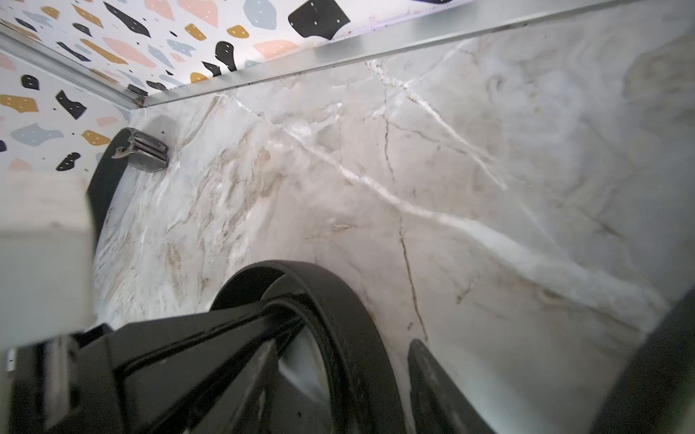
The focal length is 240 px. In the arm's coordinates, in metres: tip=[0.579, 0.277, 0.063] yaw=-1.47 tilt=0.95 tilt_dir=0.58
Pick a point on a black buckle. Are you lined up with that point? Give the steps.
Black buckle: pixel (145, 151)
Spot straight below the gripper: (375, 346)
Gap right in the picture ~ -0.304 m
Gap up in the picture ~ 0.193 m
Picture right, in the arm's axes = (cos(yaw), sin(yaw)) = (cos(-1.47), sin(-1.47)) = (0.101, -0.995)
Picture up, in the arm's axes = (-sin(yaw), cos(yaw)) = (0.995, 0.101)
Move = gap right * picture right + gap up * picture up = -0.304 * (0.101, -0.995) + 0.193 * (0.995, 0.101) = (0.161, 0.322) m
Target = tip + move = (0.579, 0.277) + (0.161, 0.322) = (0.740, 0.599) m
Length of the move = sqrt(0.161**2 + 0.322**2) = 0.360 m
Lined up (within 0.02 m)? 0.360 >= 0.02, so no
